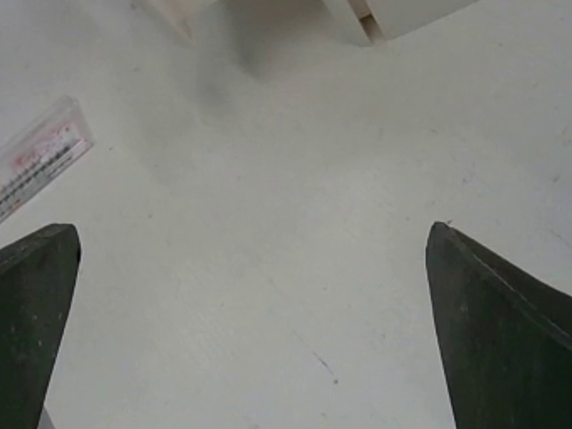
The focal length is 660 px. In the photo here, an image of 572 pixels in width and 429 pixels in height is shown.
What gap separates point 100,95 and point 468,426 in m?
0.48

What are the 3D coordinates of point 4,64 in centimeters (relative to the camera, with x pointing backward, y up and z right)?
(-63.3, 14.7, -27.7)

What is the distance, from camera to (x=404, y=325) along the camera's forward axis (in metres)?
0.35

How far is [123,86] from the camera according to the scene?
538 millimetres

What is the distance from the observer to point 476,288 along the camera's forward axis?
11.6 cm

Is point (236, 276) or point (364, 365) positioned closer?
point (364, 365)

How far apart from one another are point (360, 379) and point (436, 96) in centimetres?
17.5

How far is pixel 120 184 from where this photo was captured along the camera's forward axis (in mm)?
492

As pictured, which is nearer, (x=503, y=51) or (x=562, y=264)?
(x=562, y=264)

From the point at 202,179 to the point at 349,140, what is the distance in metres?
0.11

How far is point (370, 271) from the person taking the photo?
37.6 cm

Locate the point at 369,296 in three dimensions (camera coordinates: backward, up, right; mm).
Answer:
(-370, -45, 46)

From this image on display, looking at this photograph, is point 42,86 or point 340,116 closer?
point 340,116

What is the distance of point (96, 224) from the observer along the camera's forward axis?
0.49 m

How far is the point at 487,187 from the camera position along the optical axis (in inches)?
14.39

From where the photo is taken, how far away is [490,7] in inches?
16.18

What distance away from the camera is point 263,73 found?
1.557 feet

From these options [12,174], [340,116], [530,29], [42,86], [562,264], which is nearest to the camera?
[562,264]

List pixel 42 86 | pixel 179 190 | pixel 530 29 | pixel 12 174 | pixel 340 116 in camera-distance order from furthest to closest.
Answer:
1. pixel 42 86
2. pixel 12 174
3. pixel 179 190
4. pixel 340 116
5. pixel 530 29

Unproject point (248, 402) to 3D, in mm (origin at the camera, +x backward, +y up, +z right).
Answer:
(-377, -105, -21)

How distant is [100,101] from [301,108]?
0.19 metres

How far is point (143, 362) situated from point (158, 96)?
209 millimetres

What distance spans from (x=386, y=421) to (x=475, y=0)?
0.26 meters
